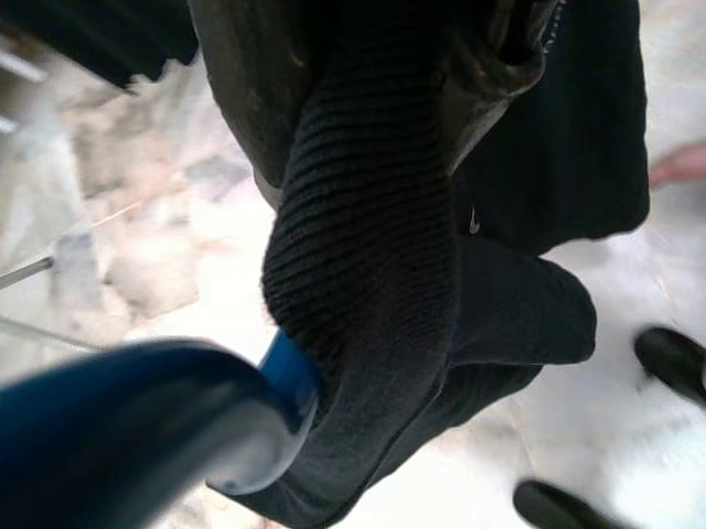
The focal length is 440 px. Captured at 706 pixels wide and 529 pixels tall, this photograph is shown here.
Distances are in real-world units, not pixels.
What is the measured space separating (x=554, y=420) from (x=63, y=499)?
0.704 metres

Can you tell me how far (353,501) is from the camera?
0.156 m

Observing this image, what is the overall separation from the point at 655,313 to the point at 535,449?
0.259 m

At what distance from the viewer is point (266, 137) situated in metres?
0.065

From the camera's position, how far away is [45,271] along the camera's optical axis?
117.8 cm

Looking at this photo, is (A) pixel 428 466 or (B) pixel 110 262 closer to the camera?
(A) pixel 428 466

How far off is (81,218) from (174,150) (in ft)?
1.138

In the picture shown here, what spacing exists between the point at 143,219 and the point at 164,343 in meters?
1.105

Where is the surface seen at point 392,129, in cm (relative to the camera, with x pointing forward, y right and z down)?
(5.6, 0.5, -1.8)

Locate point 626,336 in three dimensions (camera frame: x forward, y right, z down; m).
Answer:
(0.621, 0.387, 0.092)

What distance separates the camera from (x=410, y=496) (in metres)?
0.721

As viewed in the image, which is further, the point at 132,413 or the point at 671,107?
the point at 671,107

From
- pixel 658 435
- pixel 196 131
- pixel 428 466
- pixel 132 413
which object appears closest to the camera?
pixel 132 413

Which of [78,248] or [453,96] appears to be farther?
[78,248]

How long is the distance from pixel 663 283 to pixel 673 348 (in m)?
0.095

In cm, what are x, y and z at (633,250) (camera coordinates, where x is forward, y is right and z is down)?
(63.5, 40.7, -3.1)

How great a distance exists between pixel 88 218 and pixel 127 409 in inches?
50.49

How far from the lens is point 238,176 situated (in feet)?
3.118

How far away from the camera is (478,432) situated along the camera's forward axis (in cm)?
68.2

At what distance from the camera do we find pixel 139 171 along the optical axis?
3.532 ft

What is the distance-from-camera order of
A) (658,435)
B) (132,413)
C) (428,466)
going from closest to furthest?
(132,413)
(658,435)
(428,466)

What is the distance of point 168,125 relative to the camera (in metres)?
1.054

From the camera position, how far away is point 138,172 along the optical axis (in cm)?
107.6
